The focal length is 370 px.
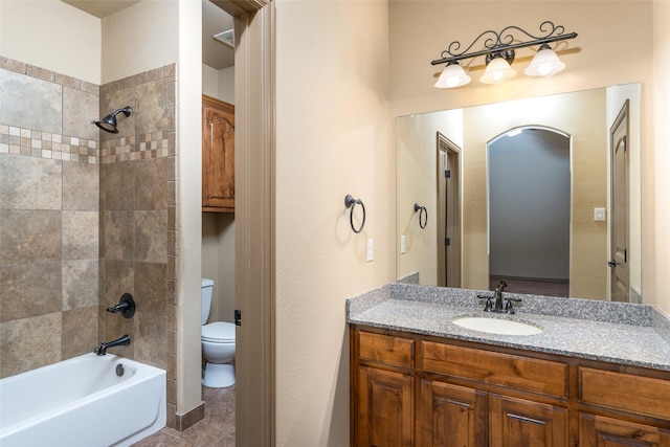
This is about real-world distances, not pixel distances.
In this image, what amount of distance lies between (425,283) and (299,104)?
4.08ft

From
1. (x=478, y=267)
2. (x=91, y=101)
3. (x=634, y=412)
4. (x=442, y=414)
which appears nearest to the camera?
(x=634, y=412)

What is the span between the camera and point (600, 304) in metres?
1.73

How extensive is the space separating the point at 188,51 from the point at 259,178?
1305mm

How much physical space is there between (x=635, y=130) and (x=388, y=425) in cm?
173

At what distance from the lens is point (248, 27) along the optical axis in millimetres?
1300

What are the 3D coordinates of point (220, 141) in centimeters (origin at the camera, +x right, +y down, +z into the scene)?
(-94, -67, 307)

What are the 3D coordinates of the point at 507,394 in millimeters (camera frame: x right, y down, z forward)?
(676, 669, 1462)

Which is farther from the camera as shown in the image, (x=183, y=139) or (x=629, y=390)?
(x=183, y=139)

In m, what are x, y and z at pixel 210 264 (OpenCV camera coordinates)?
(-1.15, 0.38, 3.45)

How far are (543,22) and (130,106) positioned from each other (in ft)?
7.75

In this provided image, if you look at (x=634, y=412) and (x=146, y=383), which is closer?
(x=634, y=412)

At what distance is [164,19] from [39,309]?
1844 millimetres

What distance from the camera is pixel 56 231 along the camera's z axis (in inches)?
89.3

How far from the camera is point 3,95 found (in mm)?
2061

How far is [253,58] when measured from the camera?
50.8 inches

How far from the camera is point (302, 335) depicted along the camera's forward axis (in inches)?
57.9

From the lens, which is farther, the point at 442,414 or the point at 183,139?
the point at 183,139

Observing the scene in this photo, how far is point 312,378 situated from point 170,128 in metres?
1.57

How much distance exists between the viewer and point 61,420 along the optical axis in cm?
171

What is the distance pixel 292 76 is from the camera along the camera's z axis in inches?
55.6

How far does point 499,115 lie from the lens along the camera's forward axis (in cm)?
195

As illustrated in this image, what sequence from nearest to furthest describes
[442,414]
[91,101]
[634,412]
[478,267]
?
[634,412] → [442,414] → [478,267] → [91,101]
